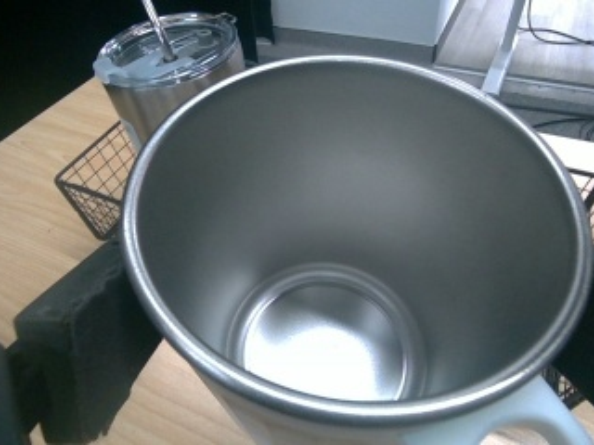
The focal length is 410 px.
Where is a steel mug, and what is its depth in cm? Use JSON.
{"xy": [351, 258], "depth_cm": 12.7}
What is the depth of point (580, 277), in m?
0.066
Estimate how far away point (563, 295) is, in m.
0.067
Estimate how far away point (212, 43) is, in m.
0.251
